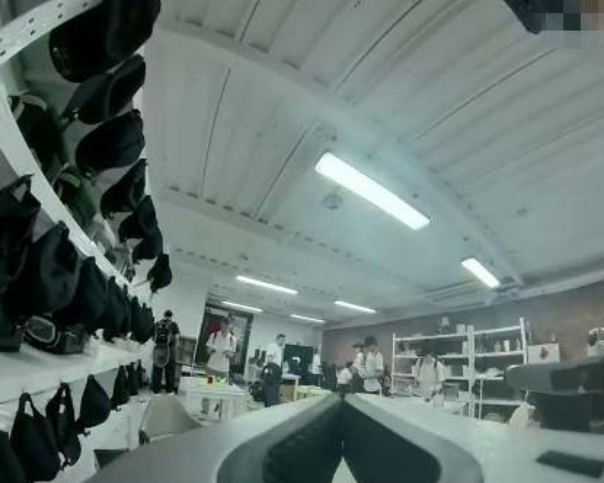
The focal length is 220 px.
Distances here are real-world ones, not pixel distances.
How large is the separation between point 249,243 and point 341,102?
268.5 cm

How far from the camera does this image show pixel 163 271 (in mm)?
1550

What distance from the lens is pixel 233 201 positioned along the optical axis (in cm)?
278.3

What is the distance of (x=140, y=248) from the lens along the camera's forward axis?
112.8 centimetres

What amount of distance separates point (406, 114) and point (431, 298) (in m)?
4.005

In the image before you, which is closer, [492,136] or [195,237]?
[492,136]

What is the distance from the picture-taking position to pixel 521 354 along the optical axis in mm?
2245

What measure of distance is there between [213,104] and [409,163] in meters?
1.627

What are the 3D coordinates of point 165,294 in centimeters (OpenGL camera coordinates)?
(-307.7, -105.8, -451.4)

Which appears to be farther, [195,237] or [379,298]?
[379,298]

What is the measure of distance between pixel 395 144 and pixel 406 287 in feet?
10.599

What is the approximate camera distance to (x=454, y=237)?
2562mm

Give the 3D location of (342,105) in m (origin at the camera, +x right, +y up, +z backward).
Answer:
(0.252, 0.955, -1.446)

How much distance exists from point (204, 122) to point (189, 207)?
3.902ft

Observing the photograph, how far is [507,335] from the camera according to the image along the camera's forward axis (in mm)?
2626

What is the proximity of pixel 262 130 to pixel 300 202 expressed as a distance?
3.162 feet

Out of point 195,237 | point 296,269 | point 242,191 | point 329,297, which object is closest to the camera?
point 242,191

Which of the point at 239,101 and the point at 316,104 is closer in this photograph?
the point at 316,104

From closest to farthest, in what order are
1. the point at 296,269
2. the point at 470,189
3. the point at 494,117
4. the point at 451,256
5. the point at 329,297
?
the point at 494,117 < the point at 470,189 < the point at 451,256 < the point at 296,269 < the point at 329,297

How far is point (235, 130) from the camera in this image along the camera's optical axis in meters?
1.888

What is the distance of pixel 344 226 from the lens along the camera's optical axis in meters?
2.874

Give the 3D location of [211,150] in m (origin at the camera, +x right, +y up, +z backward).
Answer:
(-0.878, 0.897, -2.108)

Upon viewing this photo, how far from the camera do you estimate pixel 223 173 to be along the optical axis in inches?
93.58
